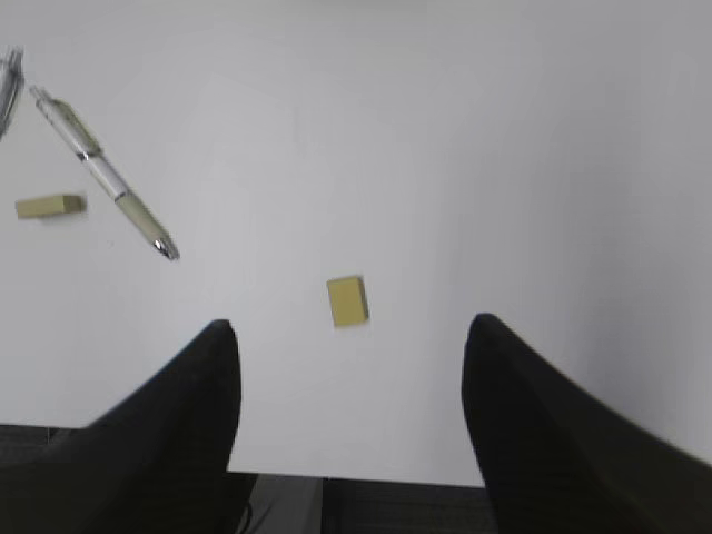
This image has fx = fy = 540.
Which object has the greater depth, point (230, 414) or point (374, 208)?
Comparing point (374, 208) and point (230, 414), the more distant object is point (374, 208).
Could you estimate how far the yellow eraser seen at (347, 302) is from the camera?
The depth at the yellow eraser seen at (347, 302) is 360 millimeters.
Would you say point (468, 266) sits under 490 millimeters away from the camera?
Yes.
